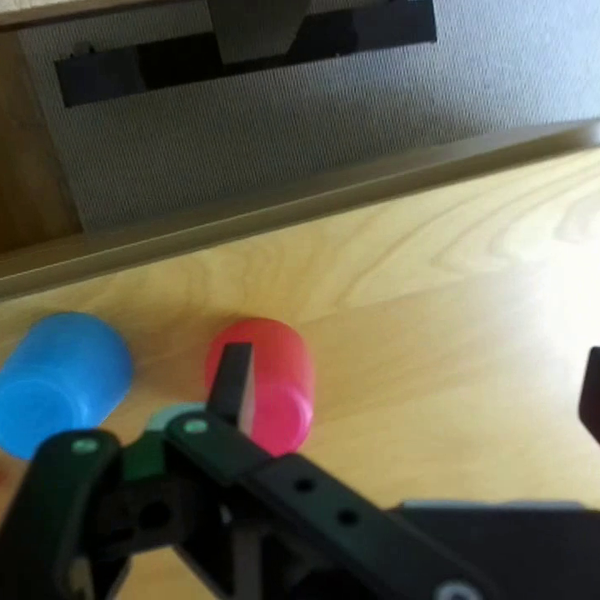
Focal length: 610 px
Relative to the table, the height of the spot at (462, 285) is 0.0 cm.
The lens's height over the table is 40.5 cm.
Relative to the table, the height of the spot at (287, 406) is 8.5 cm.
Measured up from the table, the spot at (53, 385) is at 8.7 cm.
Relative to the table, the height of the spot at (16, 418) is 8.8 cm.
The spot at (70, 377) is 7.9 cm above the table.
